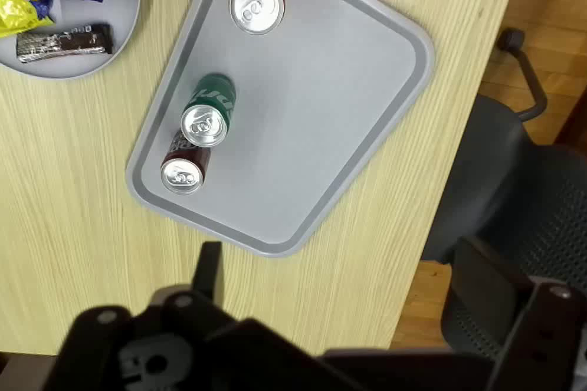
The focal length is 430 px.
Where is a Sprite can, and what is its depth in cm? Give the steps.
Pixel: (205, 118)
Opposite edges: (188, 103), (230, 117)
Size in pixels = √((230 − 188)² + (117 − 103)²) = 44 px
True size ≈ 5.1 cm
Distance from the camera = focal length × true size / size in pixels = 430 × 5.1 / 44 = 49.8 cm
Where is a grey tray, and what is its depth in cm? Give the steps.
Pixel: (328, 75)
Opposite edges: (167, 67), (376, 150)
Size in pixels = √((376 − 167)² + (150 − 67)²) = 225 px
True size ≈ 30.4 cm
Distance from the camera = focal length × true size / size in pixels = 430 × 30.4 / 225 = 58.1 cm
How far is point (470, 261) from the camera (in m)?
0.151
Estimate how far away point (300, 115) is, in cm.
59.8
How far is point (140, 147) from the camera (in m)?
0.632
